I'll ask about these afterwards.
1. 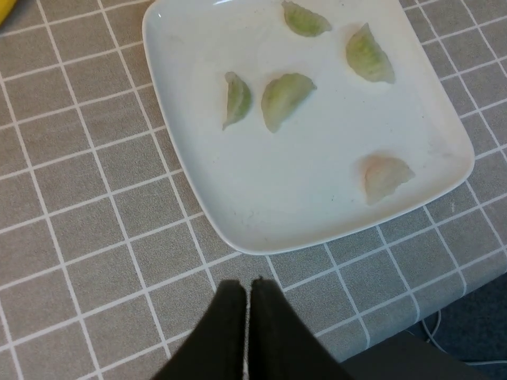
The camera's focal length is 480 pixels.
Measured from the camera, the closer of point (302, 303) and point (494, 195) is point (302, 303).
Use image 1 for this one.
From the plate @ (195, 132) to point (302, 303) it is 161 millimeters.
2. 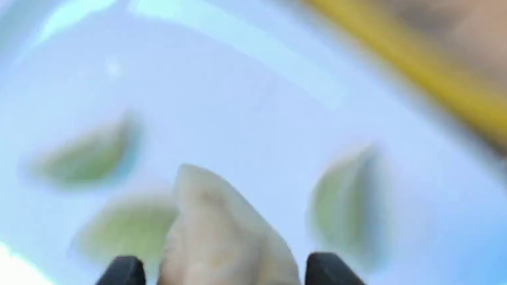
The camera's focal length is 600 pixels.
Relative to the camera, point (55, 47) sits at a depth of 241 millimeters.
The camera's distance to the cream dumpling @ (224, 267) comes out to 98 millimeters.
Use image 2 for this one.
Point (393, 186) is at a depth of 222 millimeters.
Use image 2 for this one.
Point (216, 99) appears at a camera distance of 237 millimeters.
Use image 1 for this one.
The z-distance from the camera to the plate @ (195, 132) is 388 millimeters.
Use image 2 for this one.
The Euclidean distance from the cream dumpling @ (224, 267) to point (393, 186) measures 136 millimeters.
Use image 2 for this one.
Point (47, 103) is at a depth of 249 millimeters.
